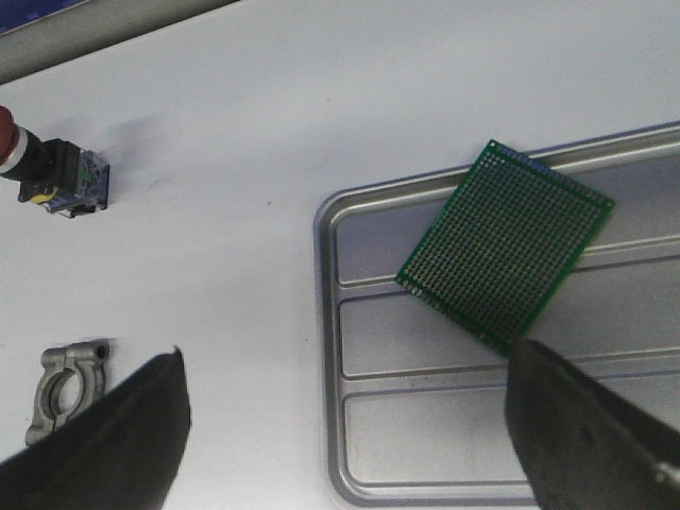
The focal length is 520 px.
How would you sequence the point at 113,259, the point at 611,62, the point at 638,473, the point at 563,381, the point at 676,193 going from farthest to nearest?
the point at 113,259 → the point at 611,62 → the point at 676,193 → the point at 563,381 → the point at 638,473

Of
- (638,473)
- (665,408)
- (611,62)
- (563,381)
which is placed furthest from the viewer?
(611,62)

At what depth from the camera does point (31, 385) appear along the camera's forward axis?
0.310 metres

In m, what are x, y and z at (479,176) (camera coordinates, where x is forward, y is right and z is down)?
(0.247, 0.067, -0.031)

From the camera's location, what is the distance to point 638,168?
23.1 cm

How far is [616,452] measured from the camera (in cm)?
7.4

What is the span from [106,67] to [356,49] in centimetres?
19.1

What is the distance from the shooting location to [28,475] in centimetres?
7.1

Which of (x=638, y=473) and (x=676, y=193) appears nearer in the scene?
(x=638, y=473)

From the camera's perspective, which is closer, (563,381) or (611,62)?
(563,381)

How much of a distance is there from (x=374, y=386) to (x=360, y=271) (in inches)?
2.18

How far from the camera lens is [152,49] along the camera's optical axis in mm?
369

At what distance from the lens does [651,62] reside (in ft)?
0.807

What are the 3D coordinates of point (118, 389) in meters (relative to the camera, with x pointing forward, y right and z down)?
(0.096, -0.040, 0.027)

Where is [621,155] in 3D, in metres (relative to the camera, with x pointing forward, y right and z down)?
(0.235, 0.127, -0.039)

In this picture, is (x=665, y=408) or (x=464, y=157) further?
(x=464, y=157)

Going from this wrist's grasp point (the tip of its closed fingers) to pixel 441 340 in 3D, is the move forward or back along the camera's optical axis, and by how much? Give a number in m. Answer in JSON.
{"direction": "forward", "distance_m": 0.120}

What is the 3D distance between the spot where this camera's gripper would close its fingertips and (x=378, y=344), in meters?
0.131

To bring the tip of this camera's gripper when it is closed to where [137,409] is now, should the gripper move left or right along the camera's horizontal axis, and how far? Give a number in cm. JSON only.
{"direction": "left", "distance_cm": 3.7}

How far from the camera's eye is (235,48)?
34.2 centimetres

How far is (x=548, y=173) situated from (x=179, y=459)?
0.644 ft

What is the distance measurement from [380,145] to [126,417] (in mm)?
219

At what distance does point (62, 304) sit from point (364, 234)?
0.195 meters

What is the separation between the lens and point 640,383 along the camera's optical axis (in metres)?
0.206

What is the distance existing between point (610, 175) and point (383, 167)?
0.107 m

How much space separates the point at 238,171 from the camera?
309mm

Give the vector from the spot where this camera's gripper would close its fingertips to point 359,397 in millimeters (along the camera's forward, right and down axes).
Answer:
(124, 8, 39)
